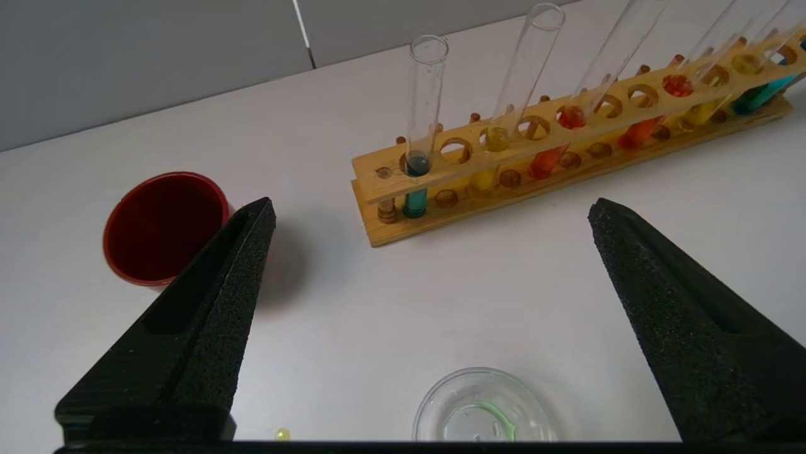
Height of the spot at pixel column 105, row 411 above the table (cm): 26
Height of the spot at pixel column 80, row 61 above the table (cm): 8
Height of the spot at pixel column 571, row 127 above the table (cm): 8
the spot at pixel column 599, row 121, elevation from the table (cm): 8
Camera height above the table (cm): 33
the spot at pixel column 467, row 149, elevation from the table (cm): 8
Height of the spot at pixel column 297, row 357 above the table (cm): 0
